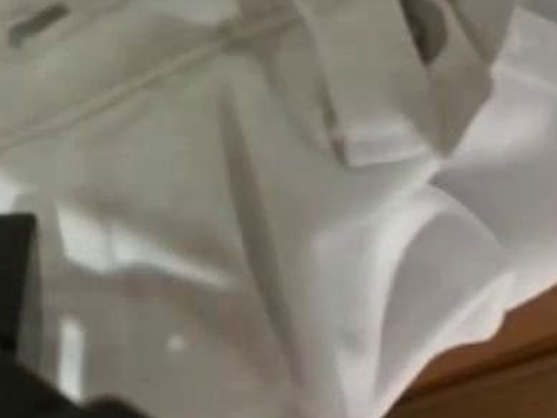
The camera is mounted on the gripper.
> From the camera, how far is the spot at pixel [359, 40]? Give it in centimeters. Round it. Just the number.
16
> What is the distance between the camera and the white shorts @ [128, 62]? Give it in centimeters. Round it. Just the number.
17
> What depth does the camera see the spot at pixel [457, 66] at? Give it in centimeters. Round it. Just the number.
17
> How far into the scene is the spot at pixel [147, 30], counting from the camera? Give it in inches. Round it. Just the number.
7
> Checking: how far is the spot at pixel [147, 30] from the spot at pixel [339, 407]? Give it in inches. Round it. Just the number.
3
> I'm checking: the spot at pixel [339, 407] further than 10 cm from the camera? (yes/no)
yes
